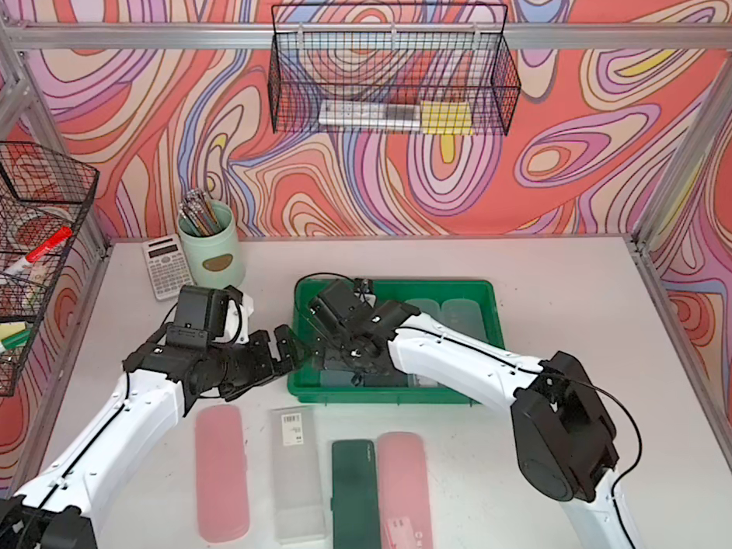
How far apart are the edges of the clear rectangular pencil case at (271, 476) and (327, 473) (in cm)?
9.1
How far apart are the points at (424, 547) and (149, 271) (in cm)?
74.3
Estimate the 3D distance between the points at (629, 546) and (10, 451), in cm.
93.4
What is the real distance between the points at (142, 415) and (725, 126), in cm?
106.9
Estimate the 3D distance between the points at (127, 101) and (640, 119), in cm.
93.8
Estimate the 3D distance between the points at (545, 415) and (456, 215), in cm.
74.8
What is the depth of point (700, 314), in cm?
108.1
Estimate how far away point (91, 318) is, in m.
1.108
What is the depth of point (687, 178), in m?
1.119
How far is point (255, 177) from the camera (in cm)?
115.0
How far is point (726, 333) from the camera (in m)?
1.012
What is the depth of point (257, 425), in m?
0.954
